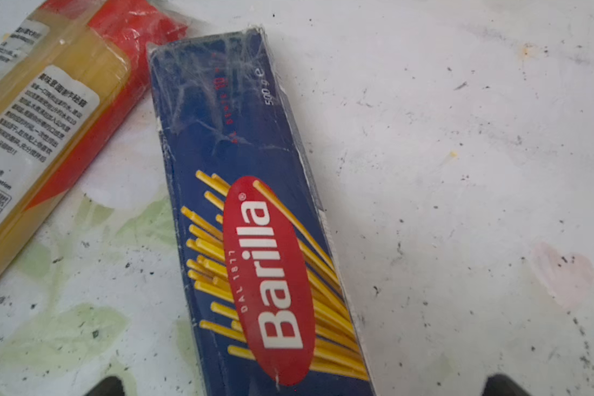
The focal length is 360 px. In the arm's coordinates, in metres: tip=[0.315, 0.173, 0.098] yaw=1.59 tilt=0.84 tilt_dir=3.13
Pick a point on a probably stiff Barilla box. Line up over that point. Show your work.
Probably stiff Barilla box: pixel (291, 395)
Going straight down, the gripper lands at: (295, 376)
Error right in the image: about -0.002 m
Error up in the image: about -0.007 m
Image right, in the arm's axes = (cos(yaw), sin(yaw)) = (cos(1.59), sin(1.59)) = (-0.019, 1.000)
Image up, in the arm's axes = (-sin(yaw), cos(yaw)) = (-1.000, -0.019)
Move = error right * image right + error up * image up = -0.002 * (-0.019, 1.000) + (-0.007) * (-1.000, -0.019) = (0.007, -0.002) m
Goal = tip + move = (0.315, 0.173) + (0.007, -0.002) = (0.322, 0.171) m
Length of the move = sqrt(0.007^2 + (-0.002)^2) = 0.007 m
Already lined up (within 0.02 m)? 0.007 < 0.02, so yes
